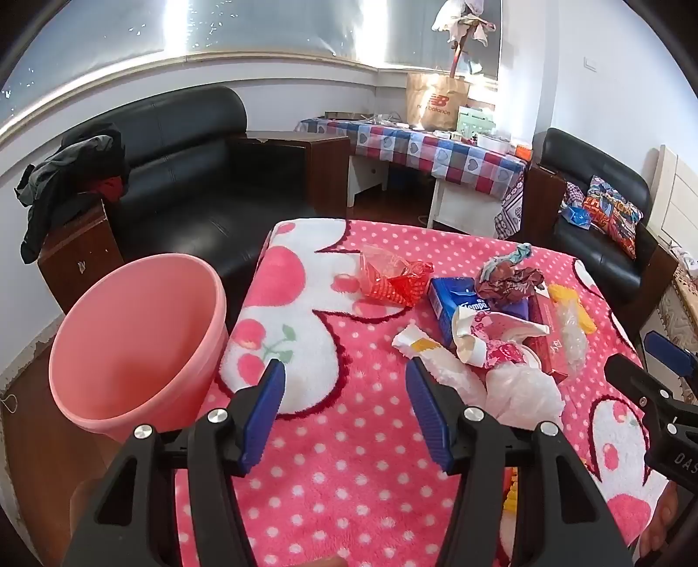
Prompt: How far into the scene is point (366, 425), counting from the camera in centimeters? Use a full sentence.
Response: Along the camera's viewing axis, point (366, 425) is 17.6 centimetres out.

Prompt: How far into the scene is point (517, 278), counting from the camera in centimeters? Use a full sentence.
Response: Along the camera's viewing axis, point (517, 278) is 21.5 centimetres out.

Prompt: How far into the scene is point (356, 89), counting from the camera in centimeters? Use a full sentence.
Response: Along the camera's viewing axis, point (356, 89) is 158.7 centimetres out.

Prompt: How far into the scene is point (265, 227), counting from the camera in centimeters? Use a full sentence.
Response: Along the camera's viewing axis, point (265, 227) is 67.9 centimetres out.

Prompt: How far into the scene is point (362, 77), counting from the camera in centimeters? Use a full sentence.
Response: Along the camera's viewing axis, point (362, 77) is 151.8 centimetres out.

Prompt: How far into the scene is point (399, 121), counting from the camera in centimeters? Use a full sentence.
Response: Along the camera's viewing axis, point (399, 121) is 144.3 centimetres out.

